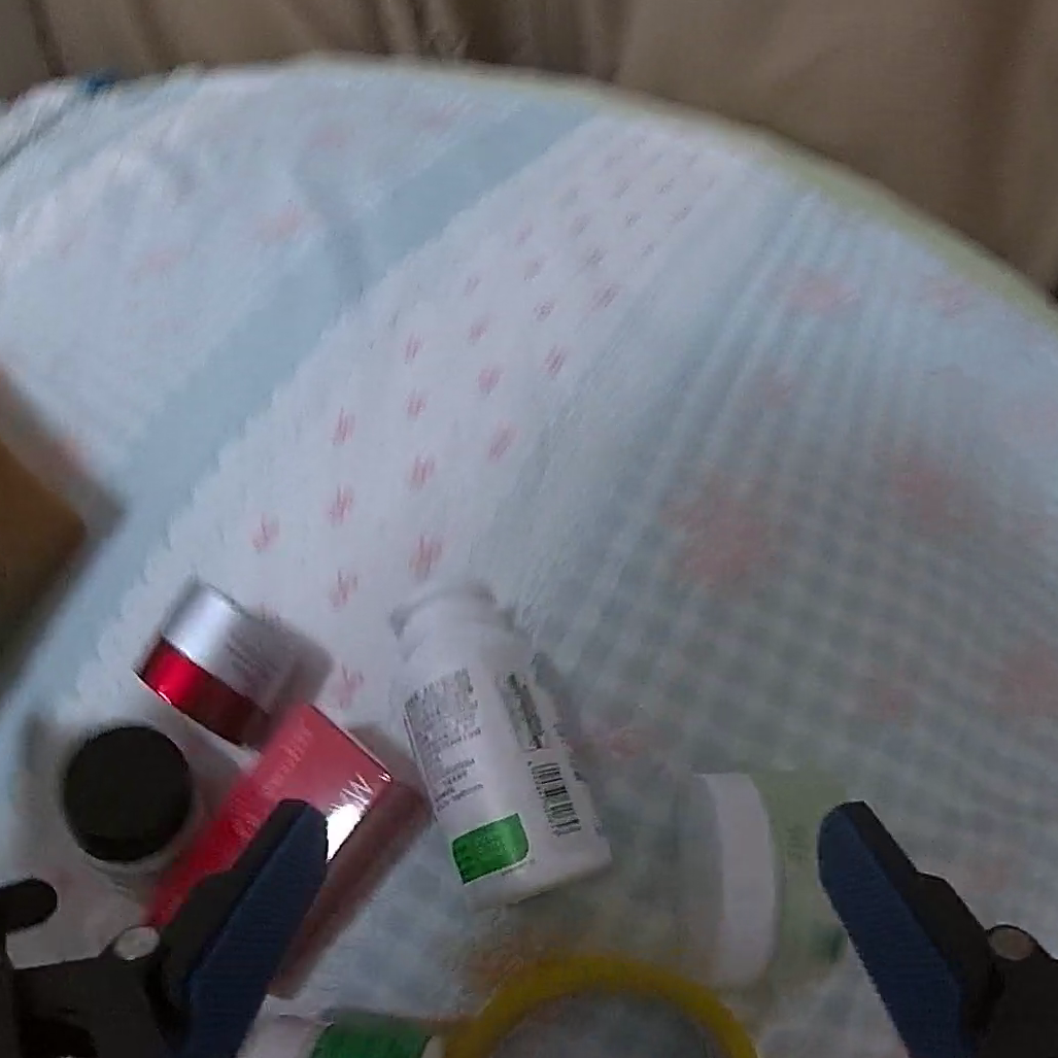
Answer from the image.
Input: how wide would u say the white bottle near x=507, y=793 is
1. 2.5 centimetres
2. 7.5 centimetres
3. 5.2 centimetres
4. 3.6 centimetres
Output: 3
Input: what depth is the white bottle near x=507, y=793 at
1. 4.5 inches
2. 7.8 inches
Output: 2
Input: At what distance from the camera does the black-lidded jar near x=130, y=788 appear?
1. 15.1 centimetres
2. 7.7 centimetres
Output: 1
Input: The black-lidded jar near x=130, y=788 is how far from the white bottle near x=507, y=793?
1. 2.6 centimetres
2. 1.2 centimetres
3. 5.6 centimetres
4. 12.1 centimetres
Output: 4
